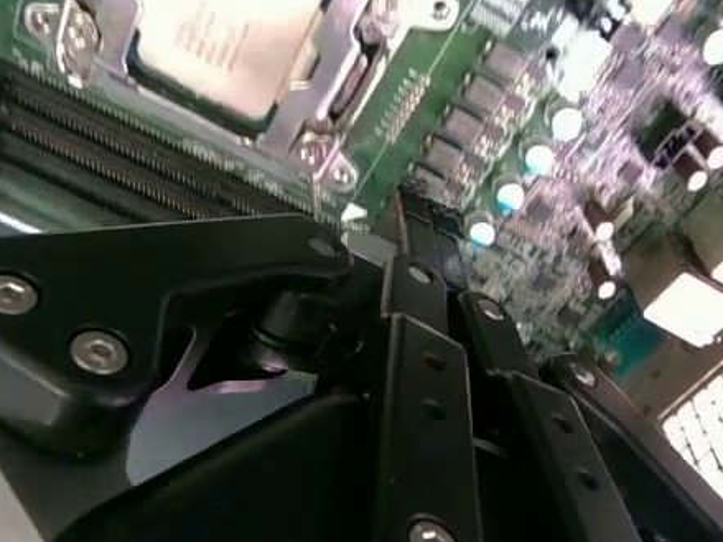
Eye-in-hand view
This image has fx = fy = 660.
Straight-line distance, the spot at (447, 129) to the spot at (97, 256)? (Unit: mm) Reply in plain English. The distance separating the spot at (447, 129) and the spot at (97, 256) is roughly 120 millimeters.
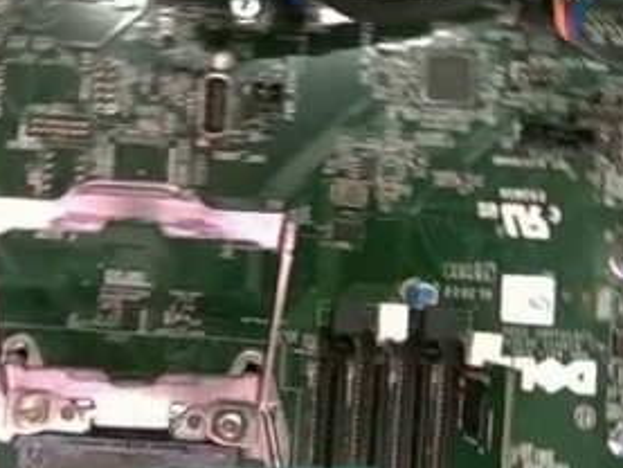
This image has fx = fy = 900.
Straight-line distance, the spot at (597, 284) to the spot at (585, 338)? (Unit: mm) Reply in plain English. The distance separating the spot at (597, 284) and the spot at (585, 338) is roughly 14 millimeters.
